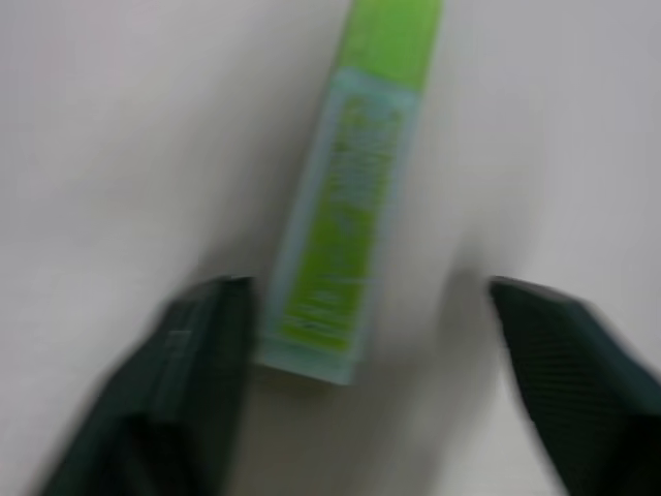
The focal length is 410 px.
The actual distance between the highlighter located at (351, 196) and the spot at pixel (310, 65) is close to 46 mm.
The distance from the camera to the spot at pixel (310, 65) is 113 mm.
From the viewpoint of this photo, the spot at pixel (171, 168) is 98 mm away.
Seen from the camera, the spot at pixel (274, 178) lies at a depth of 104 mm.
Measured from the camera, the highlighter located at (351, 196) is 93 mm away.
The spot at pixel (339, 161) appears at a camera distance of 93 mm.
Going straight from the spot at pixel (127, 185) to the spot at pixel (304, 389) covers 63 mm.
